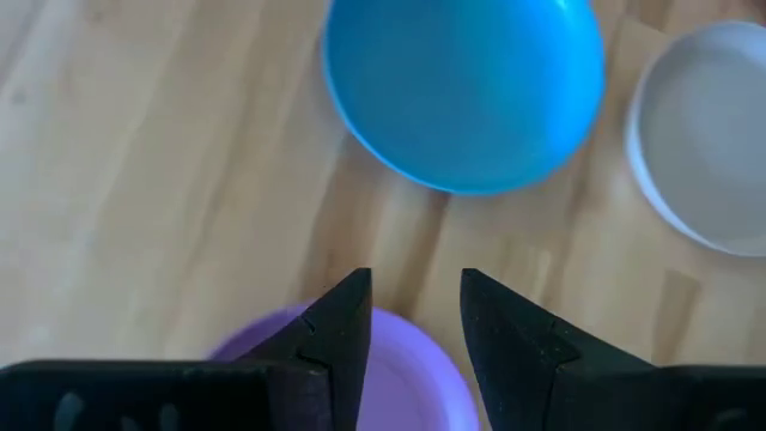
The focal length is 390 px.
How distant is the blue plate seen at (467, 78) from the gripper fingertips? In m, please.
0.23
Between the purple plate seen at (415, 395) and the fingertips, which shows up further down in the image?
the purple plate seen at (415, 395)
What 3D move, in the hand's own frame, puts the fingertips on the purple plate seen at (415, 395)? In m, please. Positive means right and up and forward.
[0.01, -0.15, 0.11]
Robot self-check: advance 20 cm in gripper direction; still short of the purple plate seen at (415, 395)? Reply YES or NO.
NO
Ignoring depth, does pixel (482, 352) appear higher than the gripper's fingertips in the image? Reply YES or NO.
NO
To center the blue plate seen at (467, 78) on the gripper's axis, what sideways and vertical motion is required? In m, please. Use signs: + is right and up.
[0.05, 0.06]
